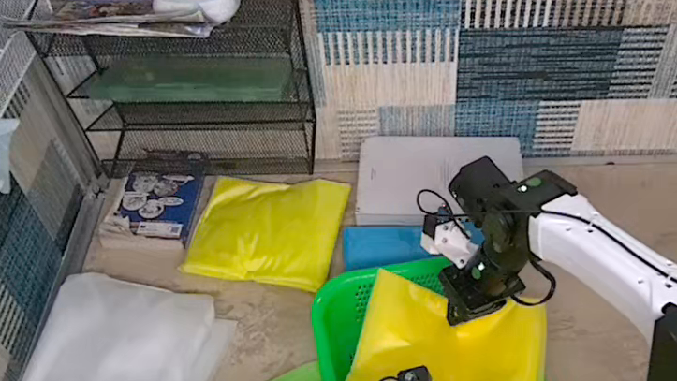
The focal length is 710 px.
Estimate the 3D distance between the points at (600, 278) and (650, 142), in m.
0.679
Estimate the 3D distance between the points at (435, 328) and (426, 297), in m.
0.048
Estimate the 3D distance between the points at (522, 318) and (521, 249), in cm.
19.7
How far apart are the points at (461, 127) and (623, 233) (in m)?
0.592
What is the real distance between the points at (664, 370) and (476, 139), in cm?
71.2
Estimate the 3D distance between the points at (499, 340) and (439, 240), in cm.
15.1
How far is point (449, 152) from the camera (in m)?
1.203
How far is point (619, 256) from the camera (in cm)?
64.2
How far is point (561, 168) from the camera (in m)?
1.262
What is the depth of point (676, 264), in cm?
62.5
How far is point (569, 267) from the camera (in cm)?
68.5
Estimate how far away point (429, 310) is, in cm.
94.9
